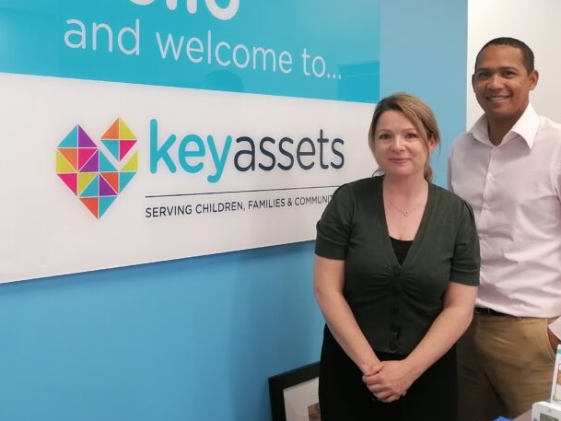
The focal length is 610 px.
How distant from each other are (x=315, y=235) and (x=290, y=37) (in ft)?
2.41

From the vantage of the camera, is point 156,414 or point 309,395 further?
point 309,395

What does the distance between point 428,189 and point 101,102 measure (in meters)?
1.01

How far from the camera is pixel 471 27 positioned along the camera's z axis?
14.7ft

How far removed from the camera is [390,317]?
1797 millimetres

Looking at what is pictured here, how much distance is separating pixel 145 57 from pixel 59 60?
10.3 inches

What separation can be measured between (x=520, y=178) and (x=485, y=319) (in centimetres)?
50

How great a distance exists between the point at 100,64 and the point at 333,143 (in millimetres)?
1016

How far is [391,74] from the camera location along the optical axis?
2562 millimetres

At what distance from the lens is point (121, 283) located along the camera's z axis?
1.69 m

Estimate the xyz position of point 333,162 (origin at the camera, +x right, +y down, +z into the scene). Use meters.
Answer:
(0.20, -0.18, 2.32)

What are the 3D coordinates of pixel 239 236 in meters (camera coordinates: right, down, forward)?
(-0.14, 0.08, 1.99)

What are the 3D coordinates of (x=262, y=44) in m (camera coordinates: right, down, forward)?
(-0.06, -0.55, 1.99)

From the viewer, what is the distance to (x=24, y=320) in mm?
1499

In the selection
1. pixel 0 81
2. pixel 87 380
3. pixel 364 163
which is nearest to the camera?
pixel 0 81

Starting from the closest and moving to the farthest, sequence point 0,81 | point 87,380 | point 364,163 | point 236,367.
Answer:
1. point 0,81
2. point 87,380
3. point 236,367
4. point 364,163

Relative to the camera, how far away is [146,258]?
5.62ft

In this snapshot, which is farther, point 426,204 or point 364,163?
point 364,163

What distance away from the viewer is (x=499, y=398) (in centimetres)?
232

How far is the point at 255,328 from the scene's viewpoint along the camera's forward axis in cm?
213

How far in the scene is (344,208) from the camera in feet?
6.08

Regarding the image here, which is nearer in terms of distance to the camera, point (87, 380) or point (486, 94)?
point (87, 380)

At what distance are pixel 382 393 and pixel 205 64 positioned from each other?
1070 mm
